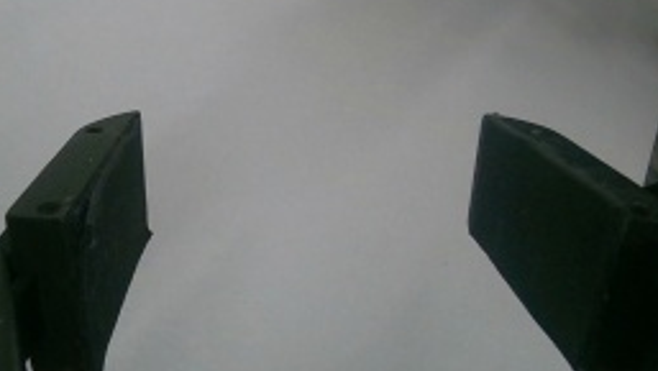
greater camera distance (point 85,280, point 167,221) = point 167,221
depth reading for point 165,147 = 19.0 cm
point 134,349 z distance from camera = 15.7 cm
